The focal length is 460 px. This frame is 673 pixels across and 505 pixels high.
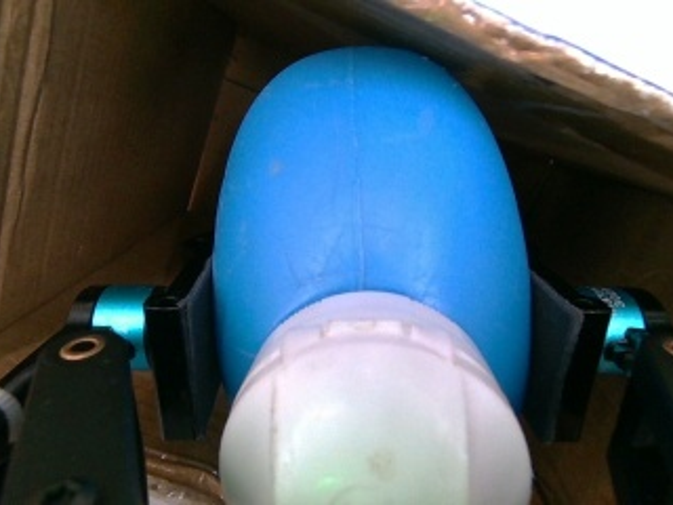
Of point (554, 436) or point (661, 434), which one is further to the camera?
point (554, 436)

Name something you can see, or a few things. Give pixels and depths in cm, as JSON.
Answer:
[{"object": "blue bottle", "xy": [369, 198], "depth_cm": 7.7}, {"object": "brown box wall", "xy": [26, 158], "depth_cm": 8.8}]

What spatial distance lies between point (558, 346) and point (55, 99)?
10.9 centimetres

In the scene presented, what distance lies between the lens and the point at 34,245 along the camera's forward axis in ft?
0.341

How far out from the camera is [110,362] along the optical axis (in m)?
0.065

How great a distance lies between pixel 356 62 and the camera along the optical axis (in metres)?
0.085

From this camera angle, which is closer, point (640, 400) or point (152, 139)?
point (640, 400)

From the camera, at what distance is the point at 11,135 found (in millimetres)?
82

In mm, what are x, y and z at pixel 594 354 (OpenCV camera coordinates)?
(44, 17, 79)

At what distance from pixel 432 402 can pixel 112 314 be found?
0.056m

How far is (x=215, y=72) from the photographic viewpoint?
20.3 centimetres

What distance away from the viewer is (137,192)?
16.1cm

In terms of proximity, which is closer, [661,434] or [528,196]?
[661,434]

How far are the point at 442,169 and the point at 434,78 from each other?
19mm

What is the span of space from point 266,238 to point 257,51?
16.5cm

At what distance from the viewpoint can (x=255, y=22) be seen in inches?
7.04

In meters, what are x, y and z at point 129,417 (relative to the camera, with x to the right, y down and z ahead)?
(-0.026, 0.021, 0.056)

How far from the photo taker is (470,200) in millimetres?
80
